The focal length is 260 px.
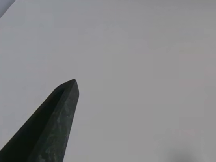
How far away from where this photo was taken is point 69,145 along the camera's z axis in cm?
22.1

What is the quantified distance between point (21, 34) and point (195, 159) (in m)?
0.305

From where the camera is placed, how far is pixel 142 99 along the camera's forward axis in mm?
243

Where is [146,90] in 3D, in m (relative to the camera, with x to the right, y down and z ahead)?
(0.039, 0.010, 0.251)

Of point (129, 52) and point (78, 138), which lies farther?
point (129, 52)

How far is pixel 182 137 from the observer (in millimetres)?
202

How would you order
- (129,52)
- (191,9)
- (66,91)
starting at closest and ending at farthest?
(66,91)
(129,52)
(191,9)

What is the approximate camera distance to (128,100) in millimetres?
247

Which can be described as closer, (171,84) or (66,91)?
(66,91)

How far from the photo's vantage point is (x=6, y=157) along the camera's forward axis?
0.268 feet

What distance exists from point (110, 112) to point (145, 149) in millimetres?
55

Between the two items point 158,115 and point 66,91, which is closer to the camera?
point 66,91

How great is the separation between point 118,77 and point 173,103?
0.230ft

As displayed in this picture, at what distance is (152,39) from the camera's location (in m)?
0.319

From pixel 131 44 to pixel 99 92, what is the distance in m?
0.087

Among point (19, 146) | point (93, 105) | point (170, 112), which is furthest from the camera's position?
point (93, 105)

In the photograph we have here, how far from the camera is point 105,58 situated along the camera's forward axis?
0.307 metres

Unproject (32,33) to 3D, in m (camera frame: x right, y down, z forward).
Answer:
(-0.104, -0.066, 0.386)

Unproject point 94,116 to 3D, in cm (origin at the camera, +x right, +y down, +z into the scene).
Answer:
(-1.2, 3.3, 24.0)

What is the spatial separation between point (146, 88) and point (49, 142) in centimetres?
17.6

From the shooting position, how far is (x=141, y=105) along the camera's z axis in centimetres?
23.8

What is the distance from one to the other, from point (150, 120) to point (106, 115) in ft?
0.137

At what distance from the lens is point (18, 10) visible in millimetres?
456
